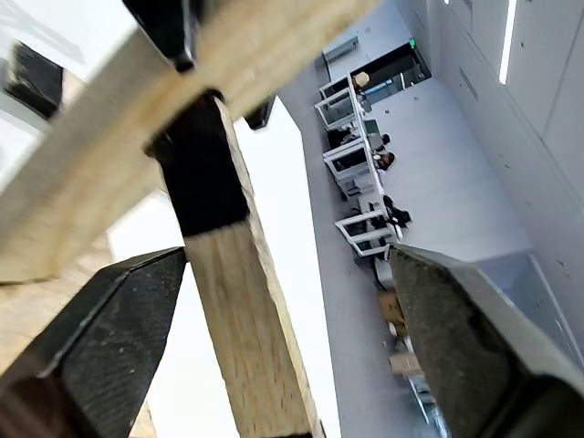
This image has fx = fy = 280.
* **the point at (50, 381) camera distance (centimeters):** 4
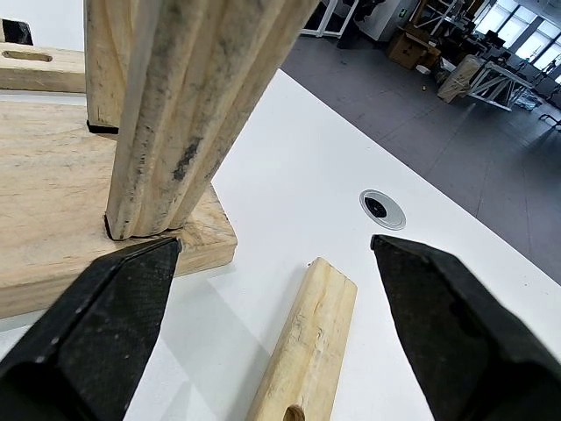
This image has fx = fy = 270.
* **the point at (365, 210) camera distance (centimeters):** 30
